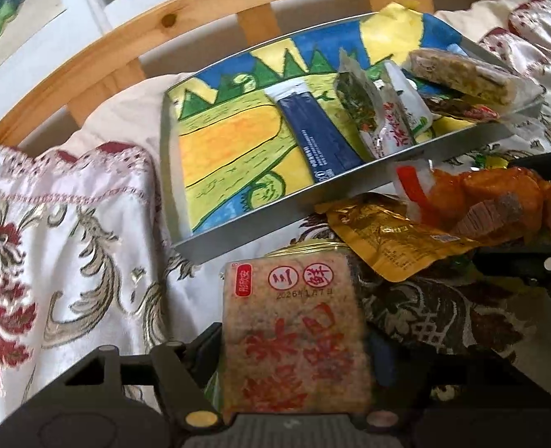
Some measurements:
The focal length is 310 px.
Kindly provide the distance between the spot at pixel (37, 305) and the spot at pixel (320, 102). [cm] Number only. 33.4
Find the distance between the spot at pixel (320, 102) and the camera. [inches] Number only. 11.9
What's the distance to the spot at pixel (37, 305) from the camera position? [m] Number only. 0.201
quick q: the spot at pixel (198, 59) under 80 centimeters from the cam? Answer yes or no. Yes.
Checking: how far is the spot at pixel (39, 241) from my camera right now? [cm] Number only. 23.4
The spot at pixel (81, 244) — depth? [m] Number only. 0.211
